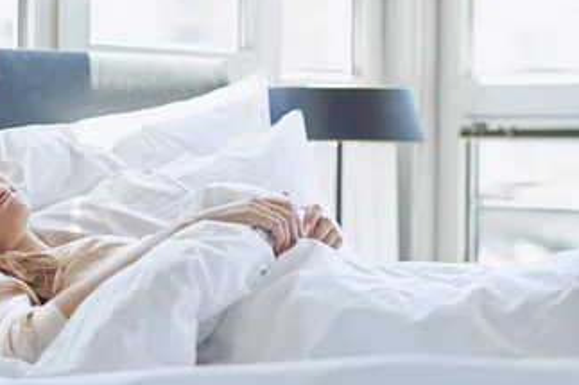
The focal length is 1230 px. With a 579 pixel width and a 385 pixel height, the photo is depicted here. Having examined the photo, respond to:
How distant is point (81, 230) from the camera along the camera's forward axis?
2193 mm

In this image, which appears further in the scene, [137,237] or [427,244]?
[427,244]

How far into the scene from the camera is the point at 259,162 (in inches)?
97.8

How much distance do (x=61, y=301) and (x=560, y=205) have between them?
2.50 metres

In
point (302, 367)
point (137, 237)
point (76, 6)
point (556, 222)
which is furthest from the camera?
point (556, 222)

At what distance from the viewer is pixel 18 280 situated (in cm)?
184

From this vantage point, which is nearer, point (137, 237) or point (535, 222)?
point (137, 237)

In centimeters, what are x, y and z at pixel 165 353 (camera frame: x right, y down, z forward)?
(-14, 19, 144)

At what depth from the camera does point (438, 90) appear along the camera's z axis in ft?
13.4

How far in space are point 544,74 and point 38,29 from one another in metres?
1.65

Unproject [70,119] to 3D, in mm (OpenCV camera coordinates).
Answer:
(-482, -162, 2692)

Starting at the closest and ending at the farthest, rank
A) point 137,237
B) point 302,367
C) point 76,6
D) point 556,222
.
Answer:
point 302,367, point 137,237, point 76,6, point 556,222

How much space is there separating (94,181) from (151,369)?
1.08 m

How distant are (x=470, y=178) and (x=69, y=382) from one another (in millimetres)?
2825

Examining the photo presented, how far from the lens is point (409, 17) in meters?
4.05

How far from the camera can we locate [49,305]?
1660 millimetres

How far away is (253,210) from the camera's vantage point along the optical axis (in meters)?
1.74

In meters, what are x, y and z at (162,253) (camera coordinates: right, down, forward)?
(-0.16, 0.08, 1.53)

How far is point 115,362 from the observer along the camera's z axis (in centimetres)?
142

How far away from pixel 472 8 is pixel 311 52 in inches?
21.8

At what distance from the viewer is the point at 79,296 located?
5.42 feet

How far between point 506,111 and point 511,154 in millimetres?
139
